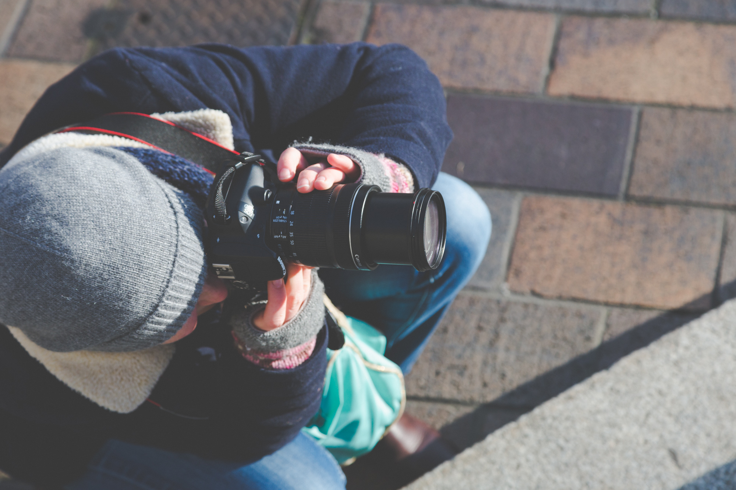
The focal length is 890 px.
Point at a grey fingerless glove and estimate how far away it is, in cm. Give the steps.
Pixel: (356, 156)
Opposite edges: (294, 143), (390, 178)
Size in pixels = √((390 - 294)² + (178 - 143)²) = 102 px
Real size ≈ 10.4 cm
Distance from the camera = focal length · real size / size in pixels = 890 · 10.4 / 102 = 90.7 cm
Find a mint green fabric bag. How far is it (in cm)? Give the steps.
Pixel: (357, 392)
Opposite edges: (346, 464), (366, 323)
Size in pixels = √((366 - 346)² + (464 - 323)²) = 142 px
Real size ≈ 17.2 cm
Distance from the camera = focal length · real size / size in pixels = 890 · 17.2 / 142 = 107.8 cm
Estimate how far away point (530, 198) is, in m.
1.314
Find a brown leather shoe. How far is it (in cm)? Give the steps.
Pixel: (413, 447)
Opposite edges: (379, 440), (454, 455)
Size in pixels = √((454 - 379)² + (455 - 440)²) = 76 px
Real size ≈ 10.0 cm
Distance from the camera = focal length · real size / size in pixels = 890 · 10.0 / 76 = 117.1 cm
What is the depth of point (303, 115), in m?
1.056
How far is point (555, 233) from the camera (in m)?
1.285
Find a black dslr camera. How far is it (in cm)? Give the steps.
Pixel: (314, 225)
Opposite edges: (208, 221), (444, 232)
Size in pixels = √((444 - 208)² + (232 - 221)²) = 236 px
Real size ≈ 22.0 cm
Distance from the camera = focal length · real size / size in pixels = 890 · 22.0 / 236 = 83.0 cm
